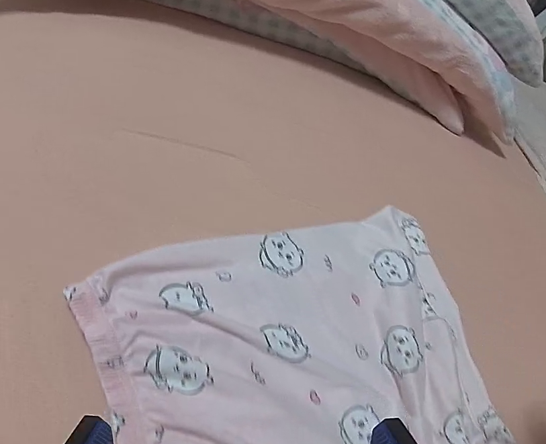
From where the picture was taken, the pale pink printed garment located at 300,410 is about 24.8cm away.
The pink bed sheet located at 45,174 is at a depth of 32.1cm.
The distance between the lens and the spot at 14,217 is 28.4cm.
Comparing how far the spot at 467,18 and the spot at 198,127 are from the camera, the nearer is the spot at 198,127.
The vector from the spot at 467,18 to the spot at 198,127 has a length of 49.5cm.
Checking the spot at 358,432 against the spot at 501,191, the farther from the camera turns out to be the spot at 501,191.
